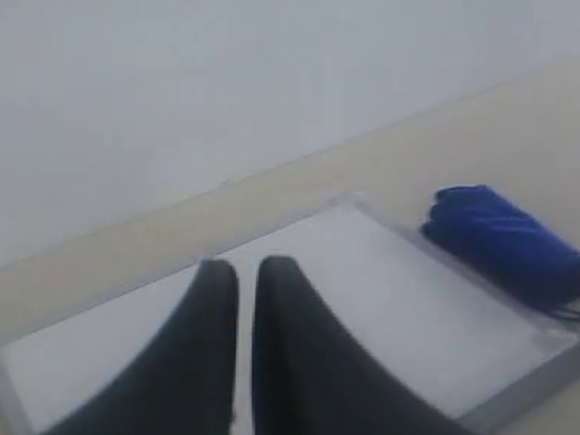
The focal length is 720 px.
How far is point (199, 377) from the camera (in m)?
0.078
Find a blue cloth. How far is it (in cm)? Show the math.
Pixel: (511, 245)
Endpoints: (492, 283), (536, 219)
Size in the image = sqrt((536 - 492)**2 + (283 - 219)**2) = 78 px
Physical size ~ 7.0 cm
Distance from the camera = focal length * physical size / size in the image = 720 * 7.0 / 78 = 64.6 cm
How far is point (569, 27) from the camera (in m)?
1.030
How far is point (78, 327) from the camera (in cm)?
63.9
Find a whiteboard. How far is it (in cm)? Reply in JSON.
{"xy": [399, 318], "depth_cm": 61.0}
